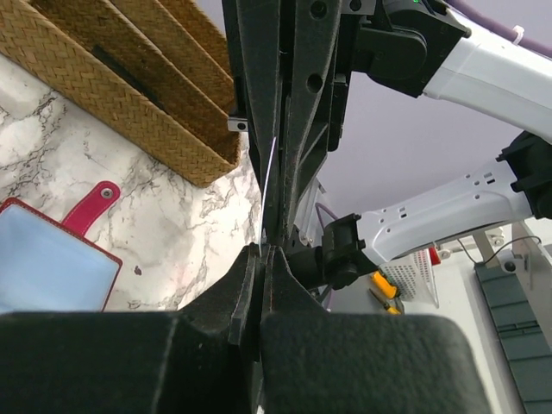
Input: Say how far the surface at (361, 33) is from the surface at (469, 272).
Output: Going straight from the surface at (361, 33) to the surface at (469, 272) covers 290.4 cm.
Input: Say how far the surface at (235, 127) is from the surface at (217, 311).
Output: Going straight from the surface at (235, 127) to the surface at (217, 311) covers 17.8 cm.
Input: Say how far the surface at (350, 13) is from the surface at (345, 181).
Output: Going straight from the surface at (350, 13) to the surface at (345, 181) covers 62.4 cm.
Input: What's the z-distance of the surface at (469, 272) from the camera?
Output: The estimated depth of the surface at (469, 272) from the camera is 266.3 cm.
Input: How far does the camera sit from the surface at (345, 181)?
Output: The estimated depth of the surface at (345, 181) from the camera is 78.8 cm.
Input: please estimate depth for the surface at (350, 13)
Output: Relative to the camera, the surface at (350, 13) sits at a depth of 17.6 cm.
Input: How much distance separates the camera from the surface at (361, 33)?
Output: The camera's distance to the surface at (361, 33) comes out to 22.7 cm.
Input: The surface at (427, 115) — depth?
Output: The estimated depth of the surface at (427, 115) from the camera is 66.2 cm.
